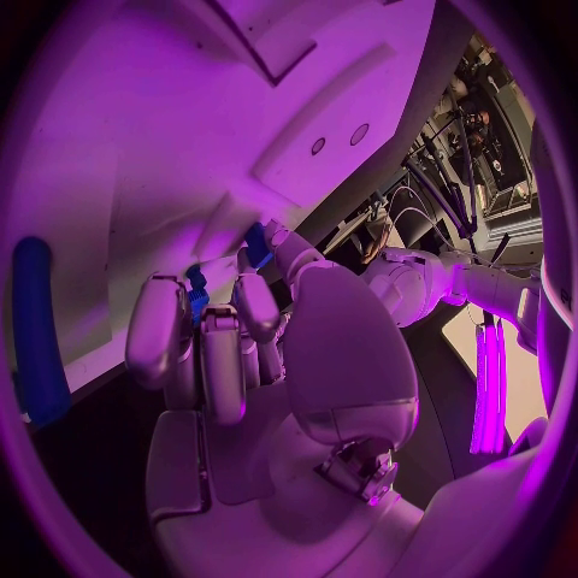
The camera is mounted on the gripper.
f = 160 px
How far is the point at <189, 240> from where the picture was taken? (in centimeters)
Close to 9.8 cm.
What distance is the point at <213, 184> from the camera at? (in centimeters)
7.8 cm or so.
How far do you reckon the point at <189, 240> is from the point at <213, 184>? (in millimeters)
Approximately 38 mm.
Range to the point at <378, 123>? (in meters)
About 0.108 m.
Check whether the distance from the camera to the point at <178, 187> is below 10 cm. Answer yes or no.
Yes.
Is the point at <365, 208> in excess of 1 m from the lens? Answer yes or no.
Yes.
